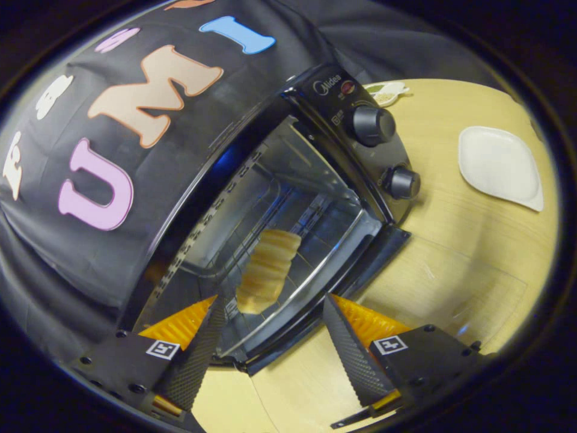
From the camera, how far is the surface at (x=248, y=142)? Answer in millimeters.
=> 98mm
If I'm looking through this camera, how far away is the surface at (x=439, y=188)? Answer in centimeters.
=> 19.3cm
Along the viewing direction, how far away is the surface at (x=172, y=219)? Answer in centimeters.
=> 9.4cm
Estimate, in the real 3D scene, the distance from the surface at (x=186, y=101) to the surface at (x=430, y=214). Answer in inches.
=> 25.8in
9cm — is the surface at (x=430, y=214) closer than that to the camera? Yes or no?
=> No
